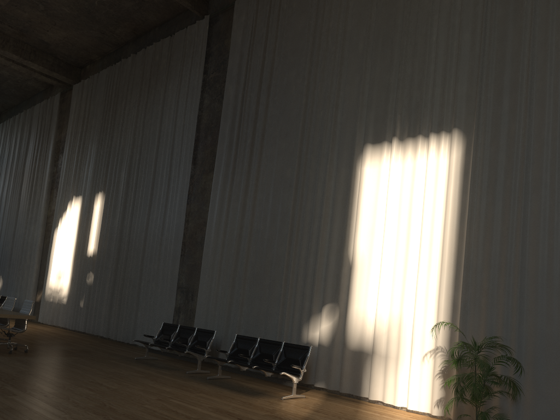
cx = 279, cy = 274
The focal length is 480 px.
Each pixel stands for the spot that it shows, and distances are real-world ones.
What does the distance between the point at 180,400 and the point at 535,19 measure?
733 cm

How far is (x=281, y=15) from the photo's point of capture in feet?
34.3

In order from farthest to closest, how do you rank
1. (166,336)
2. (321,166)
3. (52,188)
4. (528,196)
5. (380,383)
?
1. (52,188)
2. (166,336)
3. (321,166)
4. (380,383)
5. (528,196)

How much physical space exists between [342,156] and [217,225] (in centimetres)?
350

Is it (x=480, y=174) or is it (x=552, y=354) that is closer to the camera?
(x=552, y=354)

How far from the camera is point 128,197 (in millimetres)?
13890

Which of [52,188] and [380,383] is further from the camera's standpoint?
[52,188]

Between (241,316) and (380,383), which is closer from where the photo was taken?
(380,383)

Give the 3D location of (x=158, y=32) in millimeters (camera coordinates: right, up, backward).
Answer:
(-3604, 7180, -14233)

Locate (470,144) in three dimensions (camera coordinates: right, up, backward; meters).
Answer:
(2.89, 1.98, -7.31)

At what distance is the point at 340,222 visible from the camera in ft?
28.5

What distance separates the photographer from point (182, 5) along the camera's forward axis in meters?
12.2

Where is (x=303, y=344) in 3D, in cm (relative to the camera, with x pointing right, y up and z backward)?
(43, -128, -889)

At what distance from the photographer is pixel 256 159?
10.3m

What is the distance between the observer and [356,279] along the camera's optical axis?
8277mm

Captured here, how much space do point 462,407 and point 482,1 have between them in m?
6.18

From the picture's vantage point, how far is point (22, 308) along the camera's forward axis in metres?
9.63

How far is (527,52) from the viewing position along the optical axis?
6897 mm

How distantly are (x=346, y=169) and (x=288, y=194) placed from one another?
1.40 m

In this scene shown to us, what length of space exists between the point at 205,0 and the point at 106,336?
9.43m

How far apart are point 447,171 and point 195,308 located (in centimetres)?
650

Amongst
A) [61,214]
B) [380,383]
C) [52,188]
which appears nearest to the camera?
[380,383]

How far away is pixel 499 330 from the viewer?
262 inches
